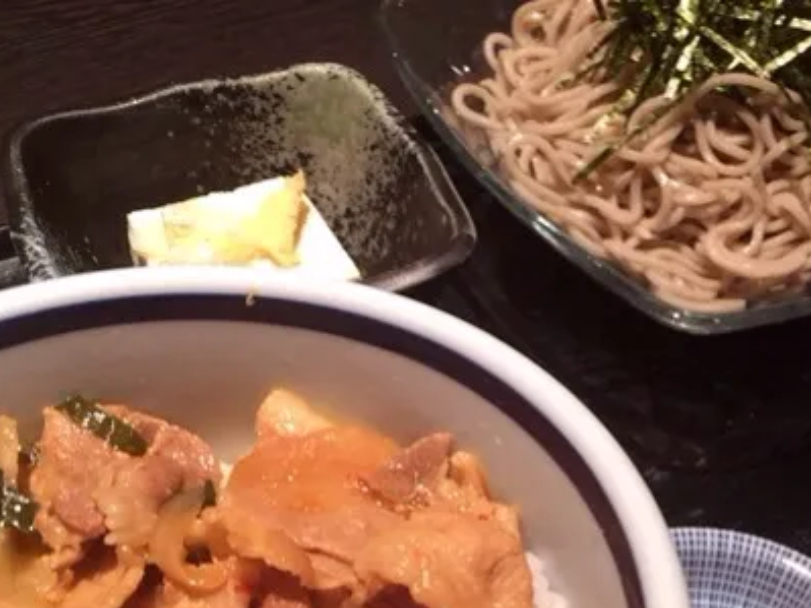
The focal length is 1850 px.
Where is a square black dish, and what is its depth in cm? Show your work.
Position in the image: (234, 153)
Opposite edges: (3, 169), (446, 177)
Size in the image = sqrt((446 - 3)**2 + (177 - 169)**2) = 443 px
Real size ~ 12.9 cm
Distance from the camera = focal length * real size / size in the image = 1850 * 12.9 / 443 = 53.9 cm
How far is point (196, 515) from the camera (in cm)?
37.6
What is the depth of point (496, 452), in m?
0.39
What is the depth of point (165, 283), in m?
0.38
